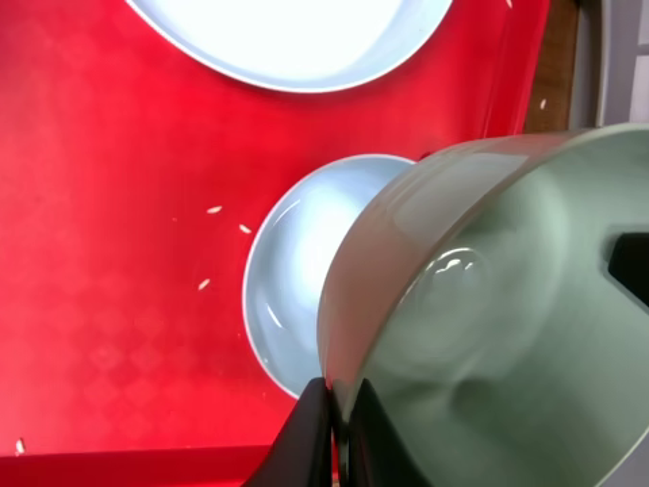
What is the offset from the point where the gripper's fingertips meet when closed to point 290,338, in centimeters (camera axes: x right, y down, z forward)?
(-2.1, 1.5, 13.0)

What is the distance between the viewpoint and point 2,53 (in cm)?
17.8

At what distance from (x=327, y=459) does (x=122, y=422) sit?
0.592 feet

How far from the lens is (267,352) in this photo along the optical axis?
191mm

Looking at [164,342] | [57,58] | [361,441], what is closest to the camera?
[361,441]

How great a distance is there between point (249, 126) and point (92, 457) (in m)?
0.17

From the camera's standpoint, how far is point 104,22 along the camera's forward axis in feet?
0.62

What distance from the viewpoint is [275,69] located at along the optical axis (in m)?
0.21

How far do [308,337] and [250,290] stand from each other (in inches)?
2.58

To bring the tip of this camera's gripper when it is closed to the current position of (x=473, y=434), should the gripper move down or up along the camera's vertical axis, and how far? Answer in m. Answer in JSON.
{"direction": "down", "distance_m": 0.032}

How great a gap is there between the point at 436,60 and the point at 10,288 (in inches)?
9.32

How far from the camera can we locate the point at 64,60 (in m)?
0.18

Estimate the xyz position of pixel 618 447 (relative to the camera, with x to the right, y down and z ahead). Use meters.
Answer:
(0.092, 0.064, 0.132)

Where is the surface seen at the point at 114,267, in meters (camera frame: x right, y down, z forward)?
(-0.095, 0.011, 0.202)

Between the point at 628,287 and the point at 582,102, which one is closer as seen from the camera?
the point at 628,287

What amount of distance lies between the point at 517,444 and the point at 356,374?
0.10 metres

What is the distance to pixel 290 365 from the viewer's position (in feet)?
0.67

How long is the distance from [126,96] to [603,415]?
0.22 metres

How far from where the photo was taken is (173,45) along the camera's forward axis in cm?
19.8

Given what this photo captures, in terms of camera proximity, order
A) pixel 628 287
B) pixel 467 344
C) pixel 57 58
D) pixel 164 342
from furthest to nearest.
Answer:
pixel 164 342
pixel 57 58
pixel 467 344
pixel 628 287

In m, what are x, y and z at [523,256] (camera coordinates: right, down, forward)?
(0.068, 0.004, 0.146)

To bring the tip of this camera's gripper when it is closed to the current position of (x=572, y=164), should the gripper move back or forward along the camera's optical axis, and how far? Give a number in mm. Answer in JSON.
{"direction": "forward", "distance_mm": 24}

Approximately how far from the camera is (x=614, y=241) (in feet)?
0.43

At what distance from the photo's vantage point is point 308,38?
21.5 cm

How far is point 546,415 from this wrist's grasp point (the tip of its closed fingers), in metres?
0.09

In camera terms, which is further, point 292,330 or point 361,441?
point 292,330

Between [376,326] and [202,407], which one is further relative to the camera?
[202,407]
